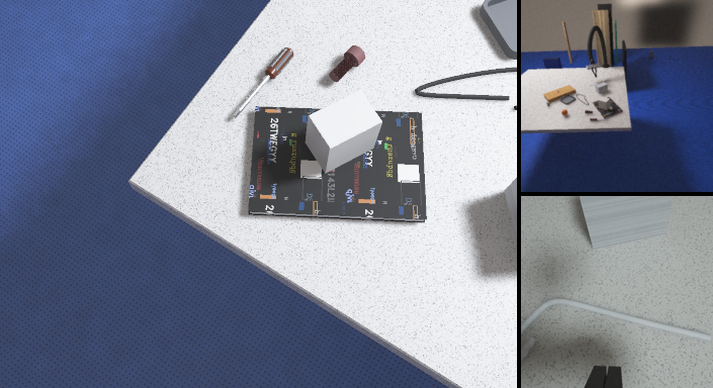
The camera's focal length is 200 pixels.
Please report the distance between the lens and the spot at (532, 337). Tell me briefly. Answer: About 7 in from the camera.
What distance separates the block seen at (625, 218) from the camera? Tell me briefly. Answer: The block seen at (625, 218) sits about 8 in away.
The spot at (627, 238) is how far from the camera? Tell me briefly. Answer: It's about 9 in away.
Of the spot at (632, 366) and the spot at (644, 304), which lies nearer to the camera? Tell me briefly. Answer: The spot at (632, 366) is nearer.
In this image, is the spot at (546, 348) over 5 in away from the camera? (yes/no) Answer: Yes
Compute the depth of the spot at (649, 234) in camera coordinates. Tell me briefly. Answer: 9 in from the camera.
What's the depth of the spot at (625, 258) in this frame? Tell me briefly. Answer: Close to 9 in.
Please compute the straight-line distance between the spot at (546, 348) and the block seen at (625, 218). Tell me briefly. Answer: Roughly 6 in.
